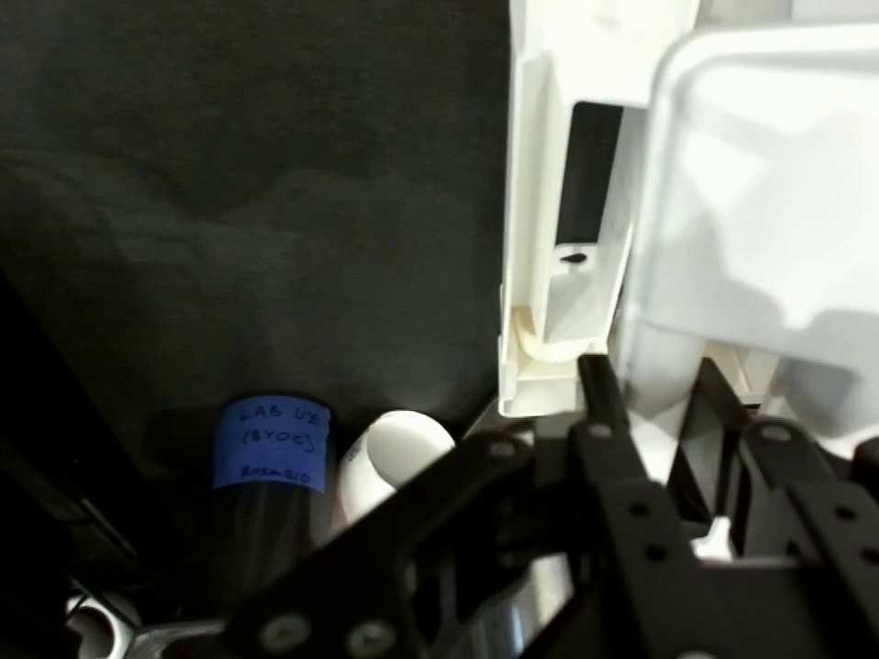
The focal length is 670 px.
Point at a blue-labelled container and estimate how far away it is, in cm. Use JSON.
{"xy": [271, 443], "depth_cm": 33.9}
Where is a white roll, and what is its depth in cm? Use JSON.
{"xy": [405, 448], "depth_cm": 37.4}
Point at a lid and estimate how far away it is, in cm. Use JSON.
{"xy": [820, 201], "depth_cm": 11.2}
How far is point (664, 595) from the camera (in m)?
0.078
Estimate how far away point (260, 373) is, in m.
0.337
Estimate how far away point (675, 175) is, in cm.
11.4
